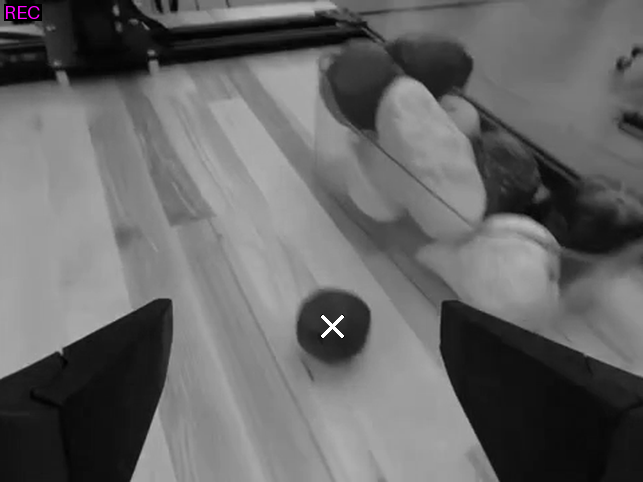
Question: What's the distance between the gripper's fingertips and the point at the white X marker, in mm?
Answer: 152

